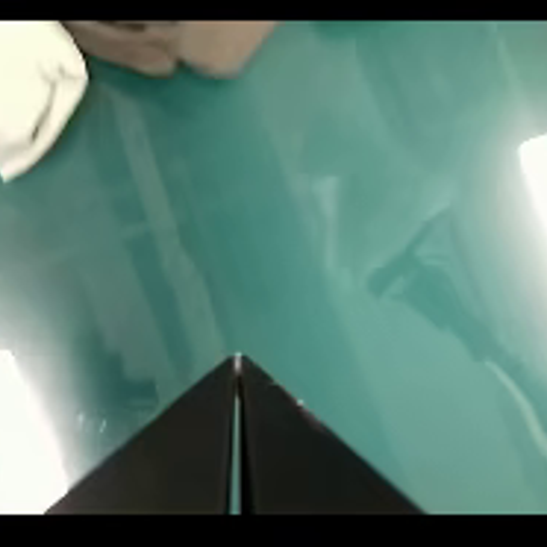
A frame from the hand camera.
i need the depth for the spot at 404,166
Give it in centimeters.
53.4 cm

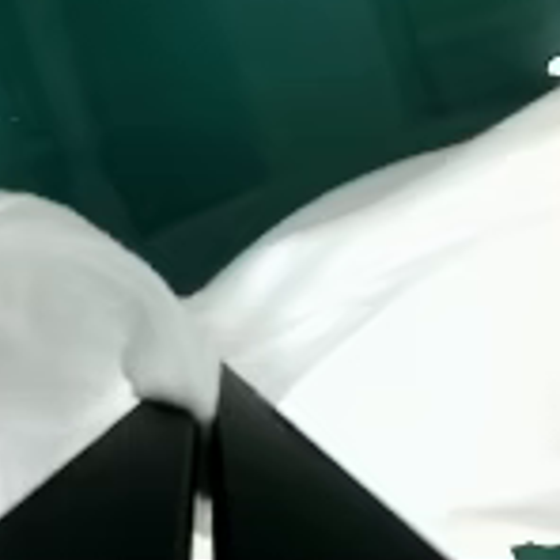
i need the depth for the spot at 107,28
Give it in centimeters.
43.5 cm

